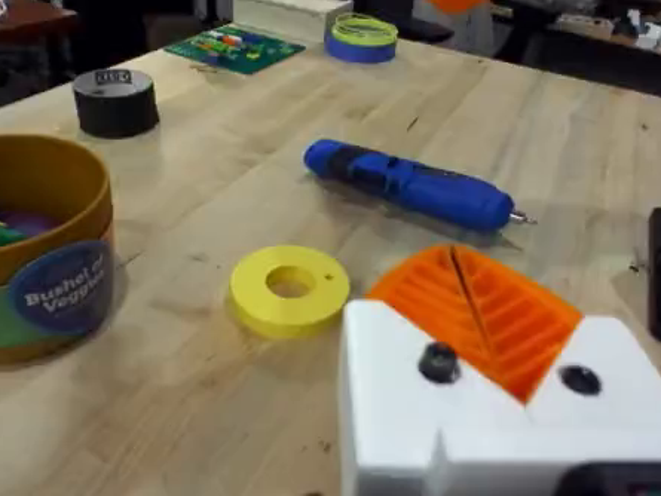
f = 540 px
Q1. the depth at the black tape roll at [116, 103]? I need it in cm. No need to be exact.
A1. 57 centimeters.

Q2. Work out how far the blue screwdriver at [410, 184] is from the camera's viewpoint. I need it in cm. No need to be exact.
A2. 49 centimeters.

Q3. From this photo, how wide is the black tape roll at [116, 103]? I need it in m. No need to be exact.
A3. 0.08 meters.

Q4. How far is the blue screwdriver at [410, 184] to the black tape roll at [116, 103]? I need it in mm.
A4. 321 millimeters.

